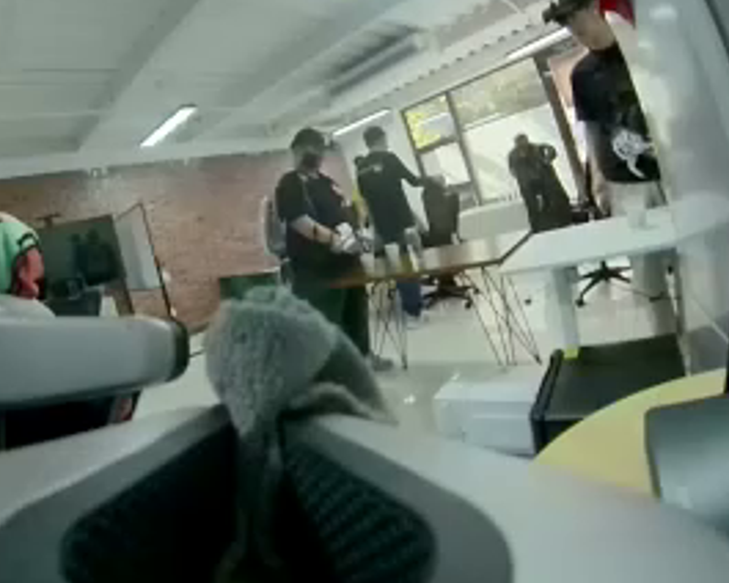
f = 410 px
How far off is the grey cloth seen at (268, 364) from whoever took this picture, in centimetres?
10.2 cm
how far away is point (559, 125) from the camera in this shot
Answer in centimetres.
452.5 cm
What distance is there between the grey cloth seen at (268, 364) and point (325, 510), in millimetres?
36 mm
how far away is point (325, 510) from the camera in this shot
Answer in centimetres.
9.1 cm
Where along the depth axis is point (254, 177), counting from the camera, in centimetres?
467.2 cm
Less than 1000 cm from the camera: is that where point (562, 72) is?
yes
